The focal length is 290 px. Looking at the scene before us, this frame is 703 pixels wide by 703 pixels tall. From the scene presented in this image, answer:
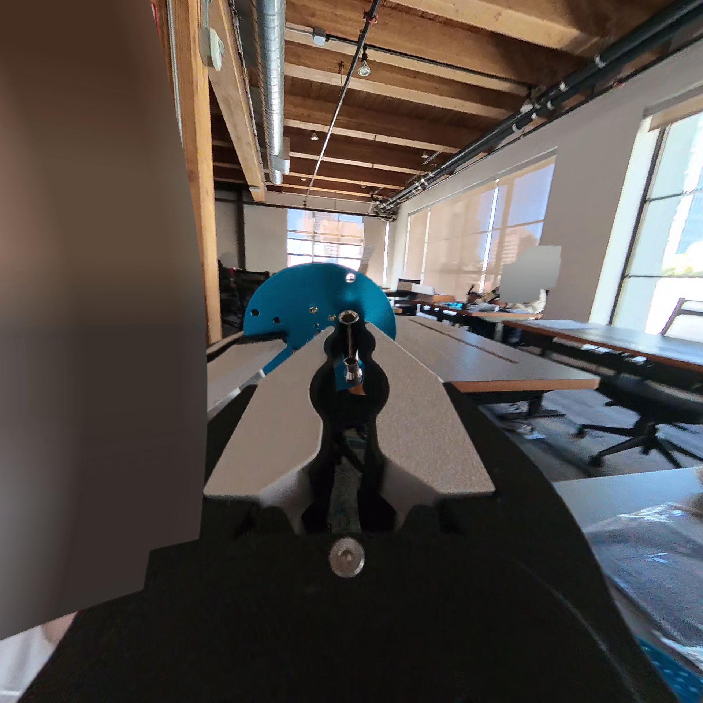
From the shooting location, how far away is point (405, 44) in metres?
2.87

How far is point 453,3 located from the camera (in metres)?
2.34

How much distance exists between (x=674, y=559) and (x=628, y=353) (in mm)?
1350

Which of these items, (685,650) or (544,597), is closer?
(544,597)

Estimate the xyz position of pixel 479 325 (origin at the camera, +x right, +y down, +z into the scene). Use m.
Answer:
(1.181, -0.238, 2.715)

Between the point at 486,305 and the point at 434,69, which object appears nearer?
the point at 486,305

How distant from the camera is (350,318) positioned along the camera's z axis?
140mm

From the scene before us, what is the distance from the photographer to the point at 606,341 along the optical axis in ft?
4.97

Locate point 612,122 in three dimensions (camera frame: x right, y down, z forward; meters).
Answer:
(2.856, -2.507, 3.224)

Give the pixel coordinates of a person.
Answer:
(531,307)

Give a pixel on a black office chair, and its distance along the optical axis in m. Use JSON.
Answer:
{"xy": [646, 414], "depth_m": 1.603}

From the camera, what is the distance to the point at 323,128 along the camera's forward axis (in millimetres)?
4496

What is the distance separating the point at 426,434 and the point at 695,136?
4.75 m

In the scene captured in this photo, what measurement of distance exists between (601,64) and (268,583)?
4.28 metres

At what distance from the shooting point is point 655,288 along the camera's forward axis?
3195 mm

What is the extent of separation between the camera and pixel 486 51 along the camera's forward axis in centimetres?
305.7

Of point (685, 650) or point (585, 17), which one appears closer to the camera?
point (685, 650)

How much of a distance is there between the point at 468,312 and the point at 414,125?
152.77 inches

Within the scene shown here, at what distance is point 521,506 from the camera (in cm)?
6.1
